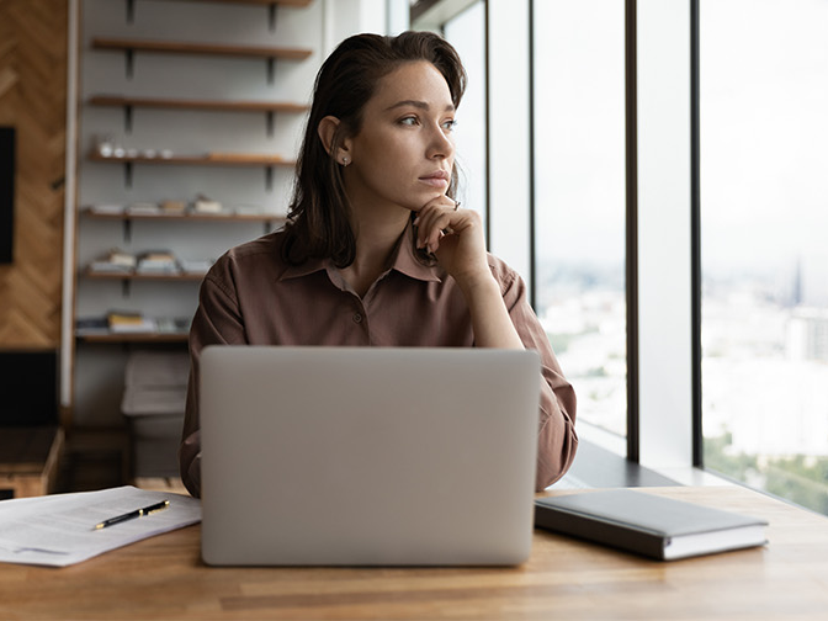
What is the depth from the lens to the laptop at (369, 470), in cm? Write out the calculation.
Edges: (198, 455), (538, 455)
True size across the line of sight ≈ 29.6 cm
Size in pixels = 538 − 198 = 340 px
Focal length ≈ 1100 px
Distance = focal length × true size ÷ size in pixels = 1100 × 29.6 ÷ 340 = 95.8 cm
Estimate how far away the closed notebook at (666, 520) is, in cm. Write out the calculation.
Edges: (539, 498), (756, 547)
True size across the line of sight ≈ 22.7 cm
Size in pixels = √((756 − 539)² + (547 − 498)²) = 222 px
Distance = focal length × true size ÷ size in pixels = 1100 × 22.7 ÷ 222 = 112.5 cm
